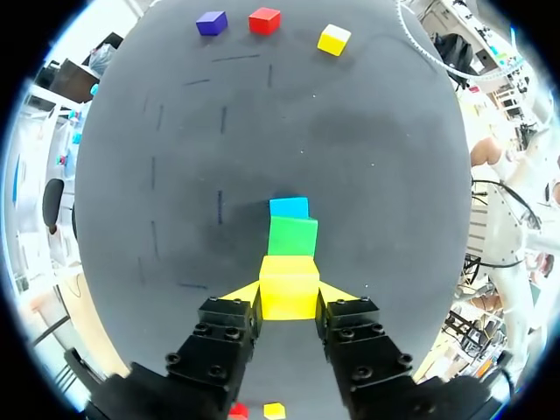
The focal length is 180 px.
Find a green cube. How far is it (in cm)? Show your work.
Position in the image: (292, 236)
Opposite edges: (269, 235), (316, 239)
Size in the image = √((316 − 269)² + (239 − 235)²) = 47 px
Physical size ≈ 3.0 cm
Depth = focal length × physical size ÷ size in the image = 180 × 3.0 ÷ 47 = 11.5 cm
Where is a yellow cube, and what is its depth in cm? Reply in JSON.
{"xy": [289, 279], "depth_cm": 9.3}
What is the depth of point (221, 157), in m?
0.167
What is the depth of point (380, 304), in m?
0.195
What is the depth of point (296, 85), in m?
0.166
